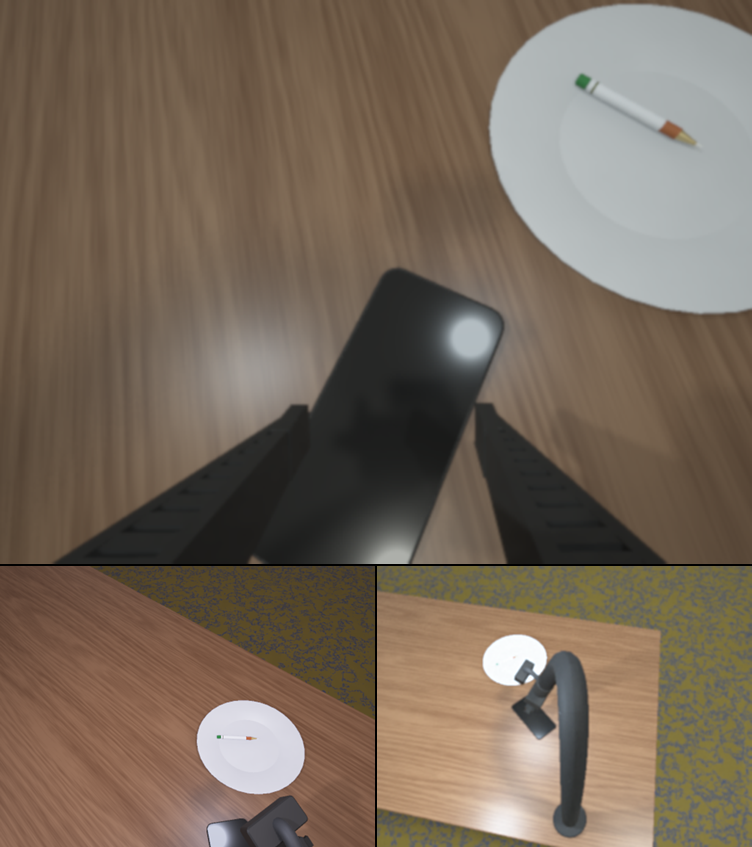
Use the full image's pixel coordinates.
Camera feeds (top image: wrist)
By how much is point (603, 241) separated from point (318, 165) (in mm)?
180

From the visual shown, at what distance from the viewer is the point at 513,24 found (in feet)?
0.845

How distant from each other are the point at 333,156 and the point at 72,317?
0.173 meters

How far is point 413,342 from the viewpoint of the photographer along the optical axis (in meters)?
0.192

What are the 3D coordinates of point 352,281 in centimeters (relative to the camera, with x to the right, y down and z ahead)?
(-1.2, 0.0, 21.4)

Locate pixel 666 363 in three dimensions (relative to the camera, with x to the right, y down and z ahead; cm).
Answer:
(16.0, 4.6, 17.8)

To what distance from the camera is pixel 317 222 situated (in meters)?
0.228

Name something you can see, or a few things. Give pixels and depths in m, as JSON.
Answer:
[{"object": "plate", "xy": [660, 186], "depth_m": 0.204}, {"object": "pen", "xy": [634, 111], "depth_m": 0.212}, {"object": "phone", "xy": [386, 426], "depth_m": 0.181}]

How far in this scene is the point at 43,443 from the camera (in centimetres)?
20.9

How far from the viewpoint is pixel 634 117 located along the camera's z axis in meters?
0.219

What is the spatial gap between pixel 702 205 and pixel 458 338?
0.175m

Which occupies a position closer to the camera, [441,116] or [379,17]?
[441,116]

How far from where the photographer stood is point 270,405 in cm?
20.0

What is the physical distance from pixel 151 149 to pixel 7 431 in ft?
0.567

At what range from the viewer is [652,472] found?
165mm

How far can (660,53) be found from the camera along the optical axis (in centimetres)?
22.7
